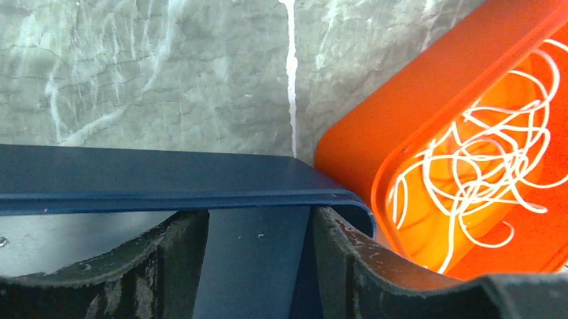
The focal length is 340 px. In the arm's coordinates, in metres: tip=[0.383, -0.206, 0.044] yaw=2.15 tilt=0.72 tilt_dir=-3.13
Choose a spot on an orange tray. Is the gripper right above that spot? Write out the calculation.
Orange tray: pixel (558, 11)
Where the gripper would land: (233, 181)
Offset right in the picture ≈ 0.148 m
Offset up in the picture ≈ 0.086 m
Picture right, in the arm's axes = (cos(yaw), sin(yaw)) = (cos(2.15), sin(2.15)) = (-0.547, 0.837)
Picture up, in the arm's axes = (-sin(yaw), cos(yaw)) = (-0.837, -0.547)
Move = offset right × picture right + offset up × picture up = 0.148 × (-0.547, 0.837) + 0.086 × (-0.837, -0.547) = (-0.153, 0.077) m
Goal = tip + move = (0.383, -0.206) + (-0.153, 0.077) = (0.230, -0.129) m
Length of the move = √((-0.153)² + 0.077²) = 0.171 m
Lined up (within 0.02 m)? 0.171 ≥ 0.02, so no
